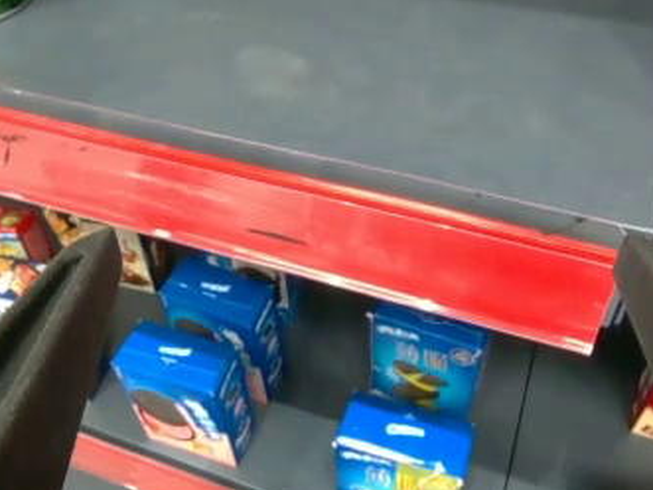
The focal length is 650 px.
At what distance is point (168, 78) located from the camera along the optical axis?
0.981 ft

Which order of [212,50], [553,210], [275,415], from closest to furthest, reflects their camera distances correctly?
[553,210] < [212,50] < [275,415]

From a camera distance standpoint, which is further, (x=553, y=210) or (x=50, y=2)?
(x=50, y=2)

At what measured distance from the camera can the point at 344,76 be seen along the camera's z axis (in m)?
0.29

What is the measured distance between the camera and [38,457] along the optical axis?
3.38 inches

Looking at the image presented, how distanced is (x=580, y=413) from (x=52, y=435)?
0.60 m

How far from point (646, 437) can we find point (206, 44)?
0.53 meters

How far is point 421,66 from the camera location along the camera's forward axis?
0.29 metres

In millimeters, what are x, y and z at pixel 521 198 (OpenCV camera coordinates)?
(70, -17, 236)

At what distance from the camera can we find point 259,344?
22.28 inches

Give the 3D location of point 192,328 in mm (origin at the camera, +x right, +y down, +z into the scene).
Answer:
(-118, 73, 566)

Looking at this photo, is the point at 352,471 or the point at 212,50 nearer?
the point at 212,50

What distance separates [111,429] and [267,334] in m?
0.19

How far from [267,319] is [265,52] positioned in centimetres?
30.6

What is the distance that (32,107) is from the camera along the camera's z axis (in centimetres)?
29.4

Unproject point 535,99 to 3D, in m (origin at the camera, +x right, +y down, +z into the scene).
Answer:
(0.087, -0.060, 0.274)

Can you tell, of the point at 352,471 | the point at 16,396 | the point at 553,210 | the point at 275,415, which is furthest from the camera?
the point at 275,415

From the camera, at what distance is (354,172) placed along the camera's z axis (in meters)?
0.25

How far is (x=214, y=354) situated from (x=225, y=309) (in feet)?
0.14

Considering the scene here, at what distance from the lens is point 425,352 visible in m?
0.55

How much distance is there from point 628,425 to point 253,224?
48.8cm

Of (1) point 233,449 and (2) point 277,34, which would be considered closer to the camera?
(2) point 277,34

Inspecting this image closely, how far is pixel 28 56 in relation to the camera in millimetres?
315
